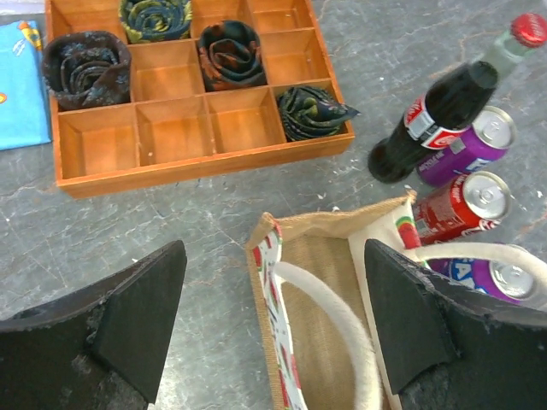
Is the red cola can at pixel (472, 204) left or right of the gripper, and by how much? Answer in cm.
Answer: right by 19.9 centimeters
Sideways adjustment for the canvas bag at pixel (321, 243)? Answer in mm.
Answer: right by 57 millimeters
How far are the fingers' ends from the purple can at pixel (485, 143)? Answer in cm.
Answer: 32.1 centimeters
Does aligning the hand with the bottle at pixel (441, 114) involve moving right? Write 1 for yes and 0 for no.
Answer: 1
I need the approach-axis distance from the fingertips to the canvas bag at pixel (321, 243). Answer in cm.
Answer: 14.6 centimeters
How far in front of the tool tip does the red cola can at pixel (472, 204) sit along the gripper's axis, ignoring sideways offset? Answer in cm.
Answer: 13.2 centimeters
